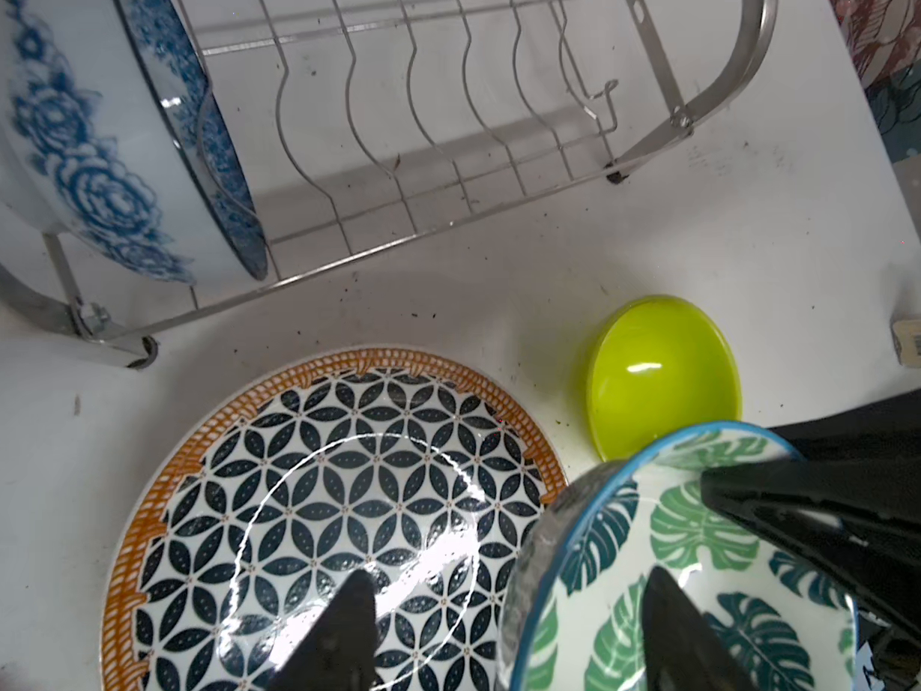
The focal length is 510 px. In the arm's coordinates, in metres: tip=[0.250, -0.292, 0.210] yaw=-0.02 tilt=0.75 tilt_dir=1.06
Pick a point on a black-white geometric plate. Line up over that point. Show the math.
Black-white geometric plate: at (376, 464)
Where the gripper would land: (359, 474)
Offset right in the picture ≈ 0.008 m
Offset up in the picture ≈ 0.004 m
Picture right, in the arm's axes = (cos(yaw), sin(yaw)) = (cos(-0.02), sin(-0.02)) = (1.000, -0.020)
Picture up, in the arm's axes = (-sin(yaw), cos(yaw)) = (0.020, 1.000)
Move = offset right · picture right + offset up · picture up = 0.008 · (1.000, -0.020) + 0.004 · (0.020, 1.000) = (0.008, 0.004) m
Goal = tip + move = (0.250, -0.292) + (0.008, 0.004) = (0.258, -0.288) m
Distance to move = √(0.008² + 0.004²) = 0.009 m
Lined up already (within 0.02 m)? 0.009 < 0.02, so yes
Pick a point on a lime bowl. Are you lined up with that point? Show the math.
Lime bowl: at (661, 382)
Where the gripper would land: (359, 474)
Offset right in the picture ≈ 0.187 m
Offset up in the picture ≈ 0.043 m
Picture right, in the arm's axes = (cos(yaw), sin(yaw)) = (cos(-0.02), sin(-0.02)) = (1.000, -0.020)
Picture up, in the arm's axes = (-sin(yaw), cos(yaw)) = (0.020, 1.000)
Move = offset right · picture right + offset up · picture up = 0.187 · (1.000, -0.020) + 0.043 · (0.020, 1.000) = (0.188, 0.039) m
Goal = tip + move = (0.250, -0.292) + (0.188, 0.039) = (0.438, -0.253) m
Distance to move = √(0.188² + 0.039²) = 0.192 m
Lined up (within 0.02 m)? 0.192 ≥ 0.02, so no
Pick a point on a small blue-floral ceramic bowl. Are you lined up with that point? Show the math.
Small blue-floral ceramic bowl: at (97, 82)
Where the gripper would land: (359, 474)
Offset right in the picture ≈ -0.086 m
Offset up in the picture ≈ 0.106 m
Picture right, in the arm's axes = (cos(yaw), sin(yaw)) = (cos(-0.02), sin(-0.02)) = (1.000, -0.020)
Picture up, in the arm's axes = (-sin(yaw), cos(yaw)) = (0.020, 1.000)
Move = offset right · picture right + offset up · picture up = -0.086 · (1.000, -0.020) + 0.106 · (0.020, 1.000) = (-0.084, 0.108) m
Goal = tip + move = (0.250, -0.292) + (-0.084, 0.108) = (0.166, -0.184) m
Distance to move = √((-0.084)² + 0.108²) = 0.137 m
Lined up (within 0.02 m)? 0.137 ≥ 0.02, so no
